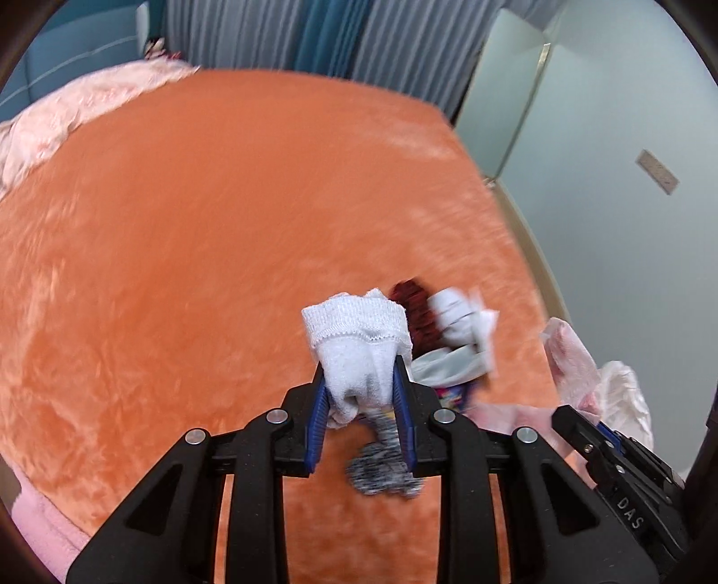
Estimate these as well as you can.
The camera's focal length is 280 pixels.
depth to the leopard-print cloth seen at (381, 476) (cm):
18.6
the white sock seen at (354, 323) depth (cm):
11.4
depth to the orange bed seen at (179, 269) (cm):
27.8
